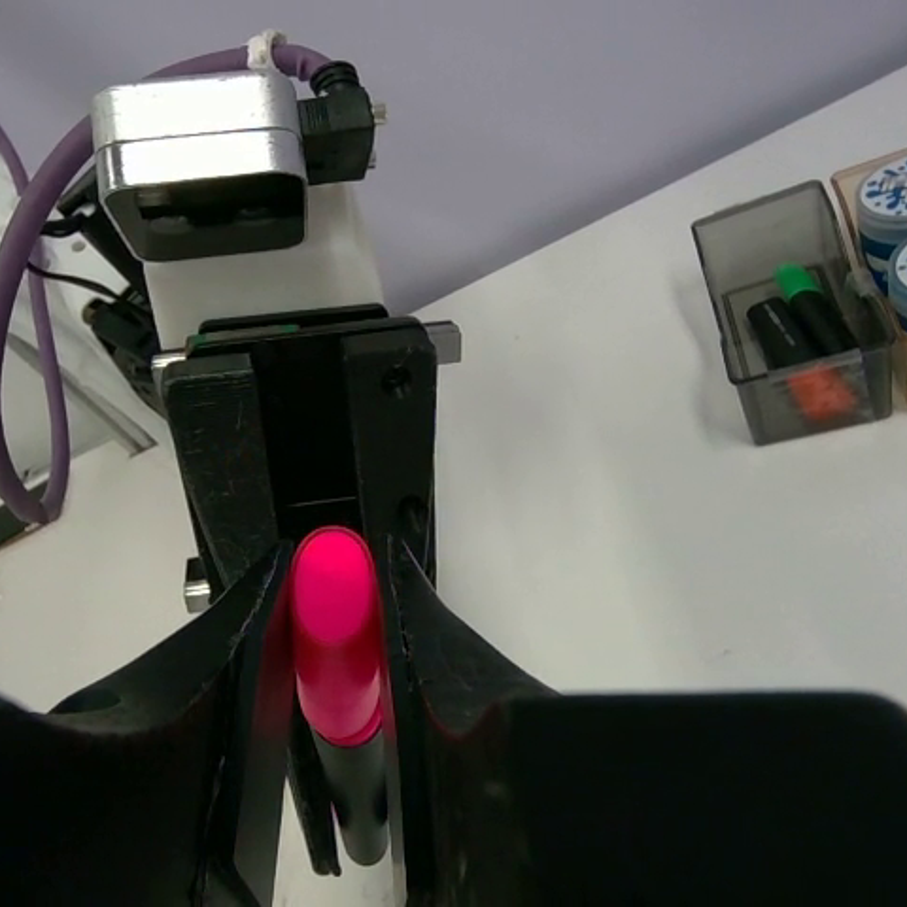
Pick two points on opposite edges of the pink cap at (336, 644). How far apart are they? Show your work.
Actual size ≈ 4.2 cm
Edge pixels: (332, 527), (341, 744)
Apparent size = √((341 - 332)² + (744 - 527)²) = 217 px
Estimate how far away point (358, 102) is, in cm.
15.6
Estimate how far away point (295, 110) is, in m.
0.15
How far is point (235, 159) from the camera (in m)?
0.15
